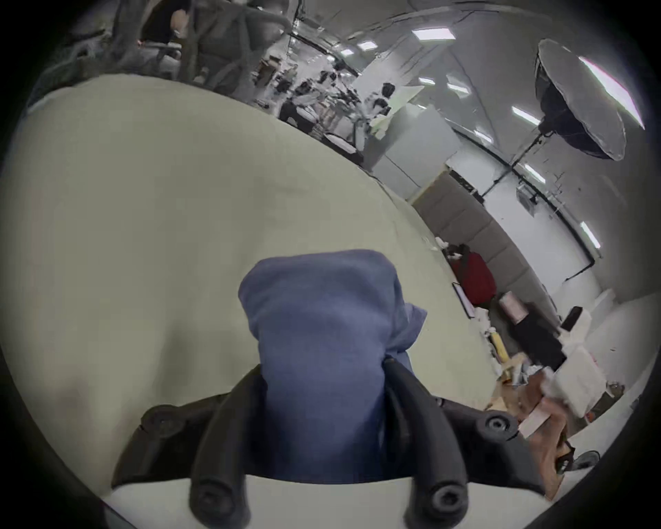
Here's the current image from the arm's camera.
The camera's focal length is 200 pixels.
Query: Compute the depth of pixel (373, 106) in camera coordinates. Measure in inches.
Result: About 83.5 inches from the camera.
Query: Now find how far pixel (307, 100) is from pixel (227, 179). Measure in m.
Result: Close to 3.673 metres.
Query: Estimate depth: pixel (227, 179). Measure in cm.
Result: It's about 24.0 centimetres away.
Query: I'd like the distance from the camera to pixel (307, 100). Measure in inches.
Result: I'd estimate 104.1 inches.
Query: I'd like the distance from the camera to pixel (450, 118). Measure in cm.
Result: Pixel (450, 118) sits about 499.0 centimetres away.
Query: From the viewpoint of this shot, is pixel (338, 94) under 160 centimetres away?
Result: nope
